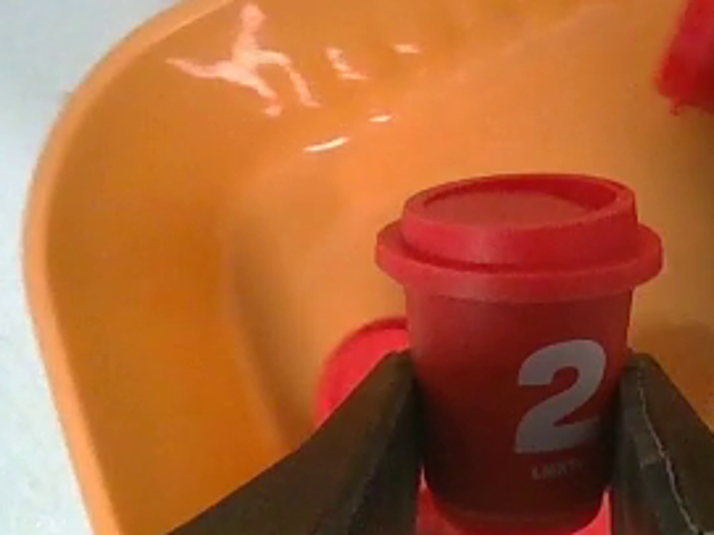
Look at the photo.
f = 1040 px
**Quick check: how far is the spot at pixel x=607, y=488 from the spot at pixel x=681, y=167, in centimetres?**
about 12.7 centimetres

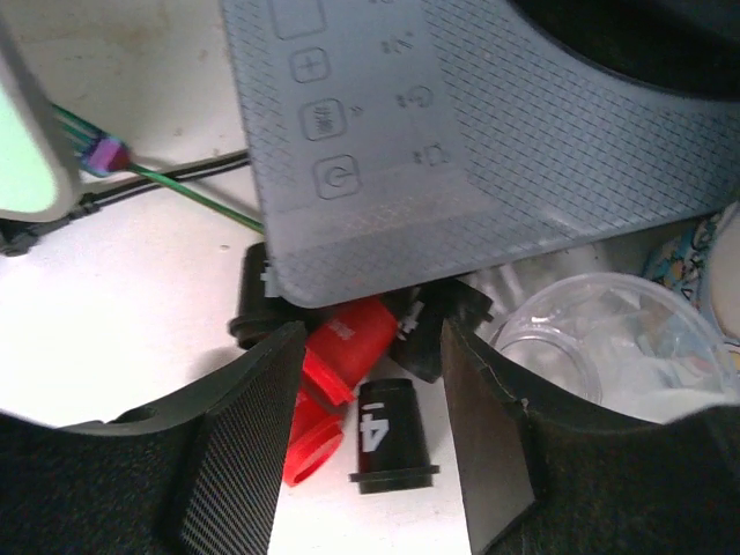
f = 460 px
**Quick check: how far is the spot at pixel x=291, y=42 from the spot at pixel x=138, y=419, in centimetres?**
about 16.6 centimetres

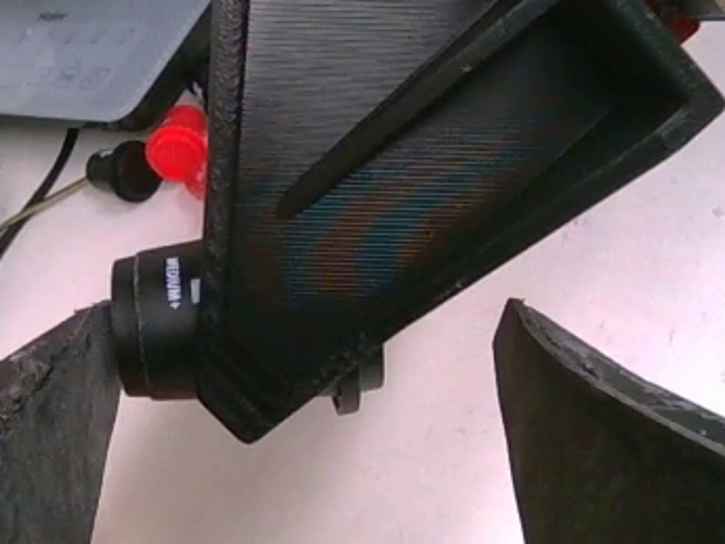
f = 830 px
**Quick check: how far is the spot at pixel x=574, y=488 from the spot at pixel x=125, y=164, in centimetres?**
about 39.1 centimetres

